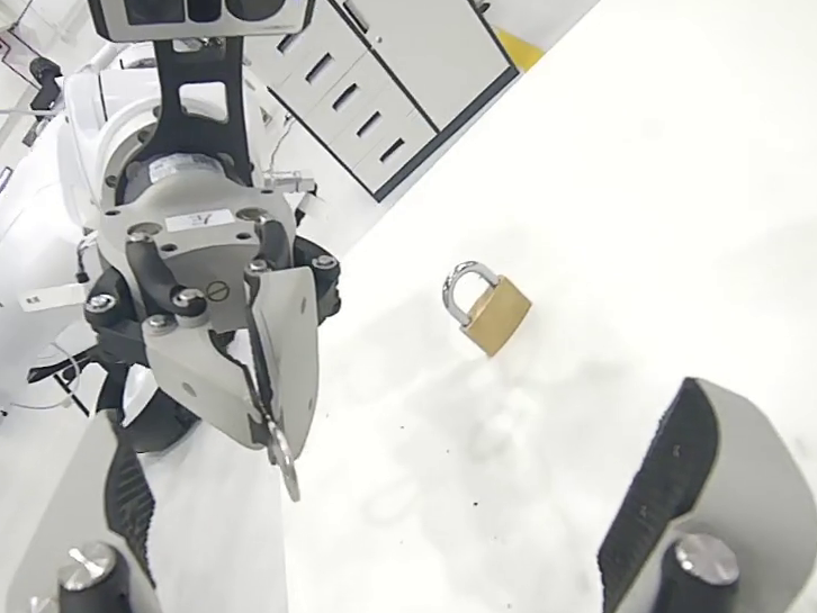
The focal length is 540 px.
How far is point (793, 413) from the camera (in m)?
0.210
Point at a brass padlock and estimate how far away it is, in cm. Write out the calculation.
Position in the image: (487, 309)
Opposite edges: (460, 327), (506, 277)
Apparent span = √((506 - 460)² + (327 - 277)²) = 68 px
Physical span ≈ 4.3 cm
Depth = focal length × physical span / apparent span = 540 × 4.3 / 68 = 34.1 cm
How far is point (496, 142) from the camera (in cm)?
48.5
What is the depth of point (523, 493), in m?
0.288
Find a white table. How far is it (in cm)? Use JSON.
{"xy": [757, 152], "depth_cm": 28.2}
